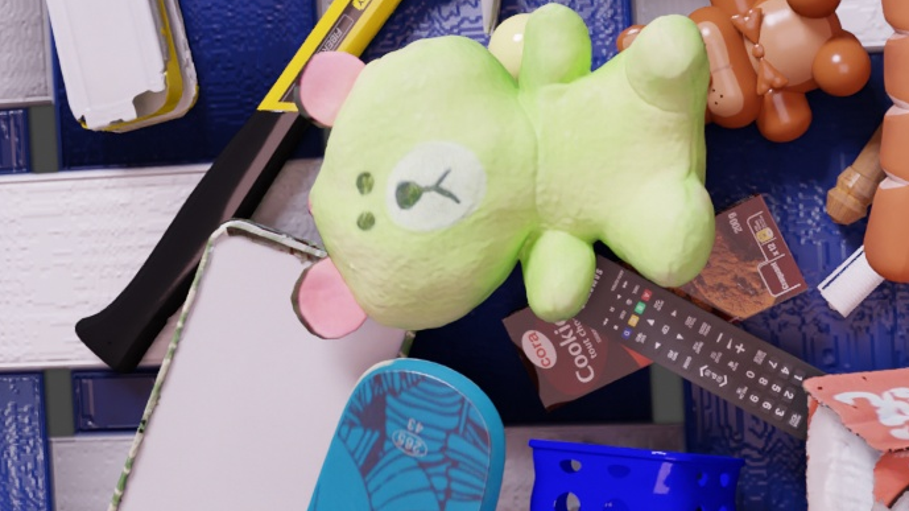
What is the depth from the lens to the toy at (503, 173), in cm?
56.0
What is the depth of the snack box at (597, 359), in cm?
60.6
